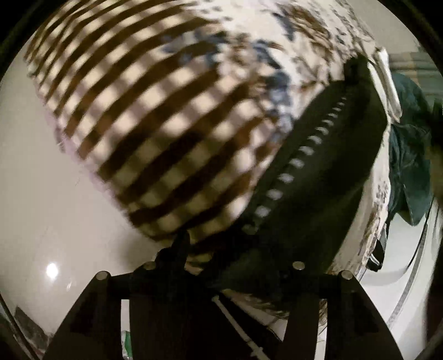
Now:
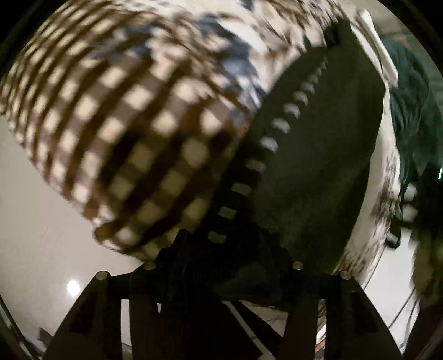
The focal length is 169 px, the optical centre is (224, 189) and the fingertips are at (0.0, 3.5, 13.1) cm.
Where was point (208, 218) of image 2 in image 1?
[245, 214]
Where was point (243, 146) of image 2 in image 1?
[276, 161]
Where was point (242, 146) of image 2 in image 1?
[275, 161]
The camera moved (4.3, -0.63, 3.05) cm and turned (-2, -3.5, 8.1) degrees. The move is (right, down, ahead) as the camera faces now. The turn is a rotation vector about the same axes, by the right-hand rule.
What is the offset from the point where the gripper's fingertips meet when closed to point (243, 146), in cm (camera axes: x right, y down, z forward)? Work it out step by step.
In image 1: (276, 161)
Lens distortion: small
Corrected for the turn = (276, 161) rotated by (2, 3.5, -8.1) degrees = (283, 146)
Parallax in x = 283 − 243 = 40 px
Pixels from centre = 283 − 224 = 59 px
Depth = (focal length × move right − pixels from centre × move ahead) ÷ parallax = (169 × 4.3 − 59 × 3.05) ÷ 40 = (726.7 − 179.95) ÷ 40 = 546.75 ÷ 40 = 13.7 cm
Right of the camera = (x − centre x) × depth ÷ focal length = (243 − 224) × 13.7 ÷ 169 = 1.5 cm
Down from the camera = (y − centre y) × depth ÷ focal length = (146 − 189) × 13.7 ÷ 169 = -3.5 cm
From the fingertips = (right, down, depth) − fingertips = (1.5, -3.5, 13.7) − (0.0, 3.5, 13.1) = (1.5, -7.0, 0.6) cm
Between the fingers? no
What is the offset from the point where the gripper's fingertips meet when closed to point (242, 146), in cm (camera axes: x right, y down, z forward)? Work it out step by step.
In image 1: (275, 161)
Lens distortion: small
Corrected for the turn = (275, 161) rotated by (2, 3.5, -8.1) degrees = (282, 146)
Parallax in x = 282 − 242 = 40 px
Pixels from centre = 282 − 224 = 58 px
Depth = (focal length × move right − pixels from centre × move ahead) ÷ parallax = (169 × 4.3 − 58 × 3.05) ÷ 40 = (726.7 − 176.9) ÷ 40 = 549.8 ÷ 40 = 13.7 cm
Right of the camera ≈ 1.6 cm
Down from the camera ≈ -3.6 cm
From the fingertips = (right, down, depth) − fingertips = (1.6, -3.6, 13.7) − (0.0, 3.5, 13.1) = (1.6, -7.1, 0.6) cm
Between the fingers? no
